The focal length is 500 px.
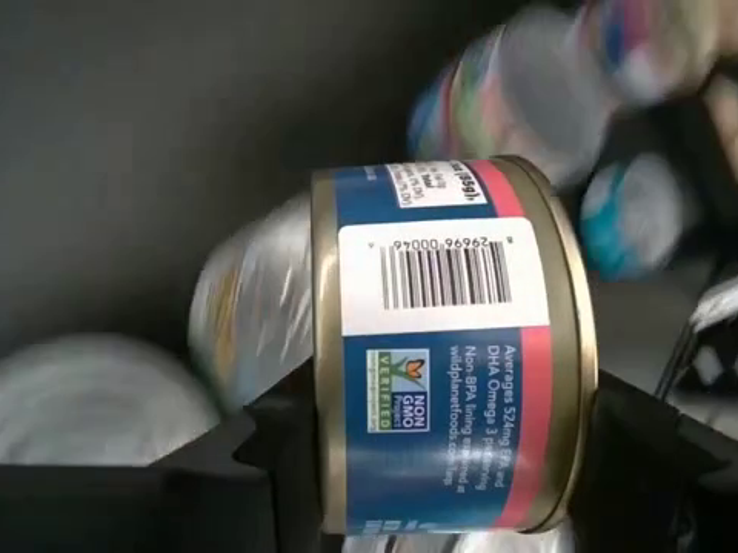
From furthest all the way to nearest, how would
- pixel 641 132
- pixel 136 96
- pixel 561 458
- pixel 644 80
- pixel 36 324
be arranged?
pixel 641 132 → pixel 644 80 → pixel 136 96 → pixel 36 324 → pixel 561 458

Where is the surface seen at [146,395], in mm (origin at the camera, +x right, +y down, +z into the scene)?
(-78, 42, 175)

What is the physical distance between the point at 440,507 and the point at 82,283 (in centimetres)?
16.8

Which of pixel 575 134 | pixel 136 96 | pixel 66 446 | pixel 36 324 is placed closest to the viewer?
pixel 66 446

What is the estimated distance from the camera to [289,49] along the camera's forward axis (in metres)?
0.255

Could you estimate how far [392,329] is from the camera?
0.079m

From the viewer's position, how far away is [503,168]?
9.8 centimetres

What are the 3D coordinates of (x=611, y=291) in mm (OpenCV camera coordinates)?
(199, 12, 402)

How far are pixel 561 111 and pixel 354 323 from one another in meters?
0.225

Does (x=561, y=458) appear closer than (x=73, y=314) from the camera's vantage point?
Yes

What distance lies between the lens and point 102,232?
0.656ft

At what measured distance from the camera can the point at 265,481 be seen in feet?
0.209

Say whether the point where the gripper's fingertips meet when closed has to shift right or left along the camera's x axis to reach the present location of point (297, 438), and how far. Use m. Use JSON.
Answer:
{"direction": "left", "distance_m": 0.024}

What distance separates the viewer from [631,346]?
41.1cm

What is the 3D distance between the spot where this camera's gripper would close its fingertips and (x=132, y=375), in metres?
0.125

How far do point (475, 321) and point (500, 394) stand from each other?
12 mm

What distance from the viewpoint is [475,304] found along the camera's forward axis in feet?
0.263

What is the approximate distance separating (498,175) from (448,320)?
3.3cm

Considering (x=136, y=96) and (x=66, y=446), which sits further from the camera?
(x=136, y=96)

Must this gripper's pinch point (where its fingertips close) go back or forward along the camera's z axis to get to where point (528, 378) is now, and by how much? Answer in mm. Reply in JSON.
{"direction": "back", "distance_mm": 30}

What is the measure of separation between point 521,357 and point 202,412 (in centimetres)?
13.9

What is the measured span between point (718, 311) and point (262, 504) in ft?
1.816

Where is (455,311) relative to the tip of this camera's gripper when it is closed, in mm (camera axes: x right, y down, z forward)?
(1, -14, -29)

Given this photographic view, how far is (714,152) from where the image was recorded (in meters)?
0.495

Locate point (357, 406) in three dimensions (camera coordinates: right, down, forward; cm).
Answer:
(-0.2, 2.1, 7.9)

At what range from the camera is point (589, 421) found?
7.5 cm

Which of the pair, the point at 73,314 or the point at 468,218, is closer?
the point at 468,218
